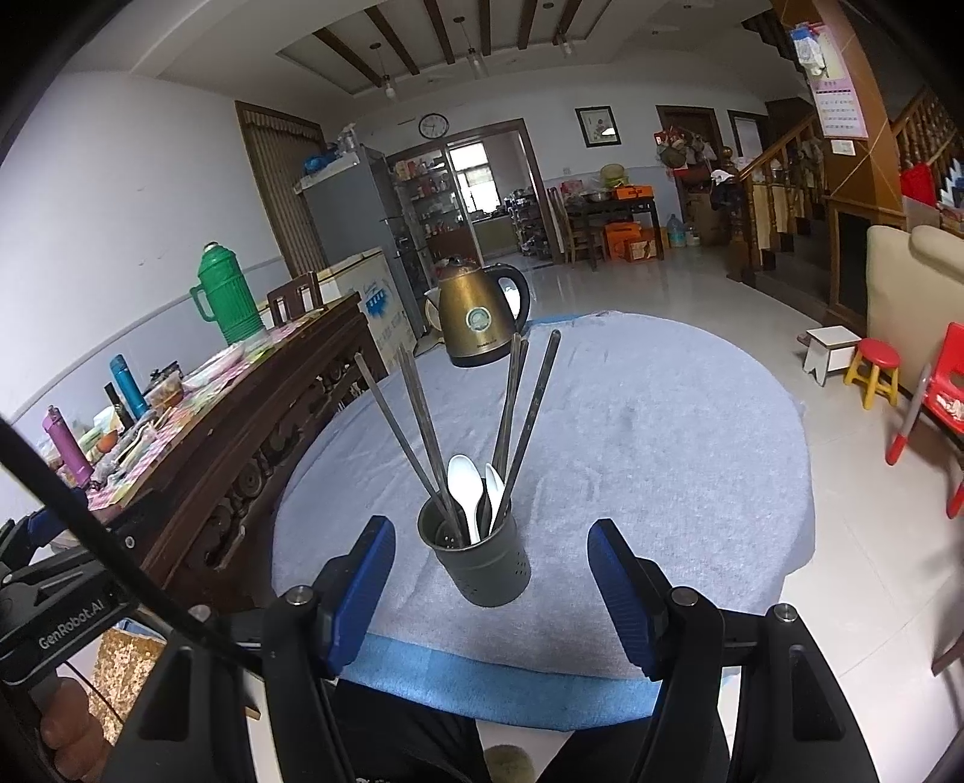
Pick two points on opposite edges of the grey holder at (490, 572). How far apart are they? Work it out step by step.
Actual span ≈ 6.7 cm
Opposite edges: (439, 560), (518, 535)
Span in the image = sqrt((518 - 439)^2 + (560 - 535)^2) = 83 px
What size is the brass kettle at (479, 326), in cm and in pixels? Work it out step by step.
Actual span ≈ 21.7 cm
Opposite edges: (474, 366), (487, 266)
Span in the image = sqrt((487 - 474)^2 + (366 - 266)^2) = 101 px
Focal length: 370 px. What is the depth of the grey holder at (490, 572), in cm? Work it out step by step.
Distance from the camera = focal length * actual span / span in the image = 370 * 6.7 / 83 = 29.9 cm
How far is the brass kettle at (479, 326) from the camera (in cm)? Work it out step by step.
Distance from the camera = focal length * actual span / span in the image = 370 * 21.7 / 101 = 79.5 cm
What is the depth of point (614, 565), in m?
0.092
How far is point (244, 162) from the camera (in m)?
1.646
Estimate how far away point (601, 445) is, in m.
0.464
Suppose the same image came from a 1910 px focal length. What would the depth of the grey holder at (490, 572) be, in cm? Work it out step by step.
Distance from the camera = focal length * actual span / span in the image = 1910 * 6.7 / 83 = 154.2 cm
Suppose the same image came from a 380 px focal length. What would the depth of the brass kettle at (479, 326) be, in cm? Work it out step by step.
Distance from the camera = focal length * actual span / span in the image = 380 * 21.7 / 101 = 81.6 cm
